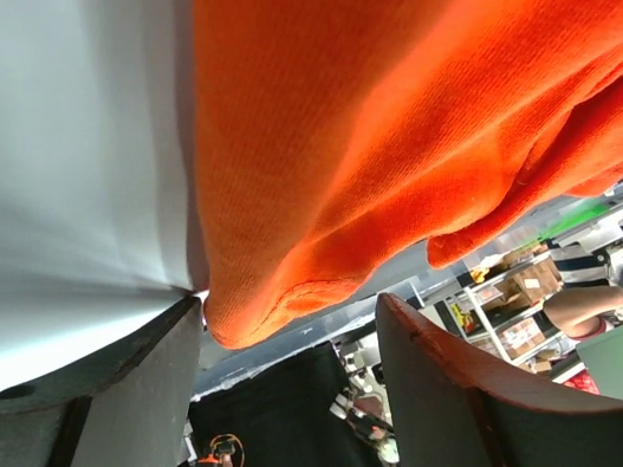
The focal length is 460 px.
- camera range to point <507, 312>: 157.7 inches.
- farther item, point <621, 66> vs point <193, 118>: Point <621, 66>.
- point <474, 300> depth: 160.7 inches.
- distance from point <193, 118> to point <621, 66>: 3.3 inches.
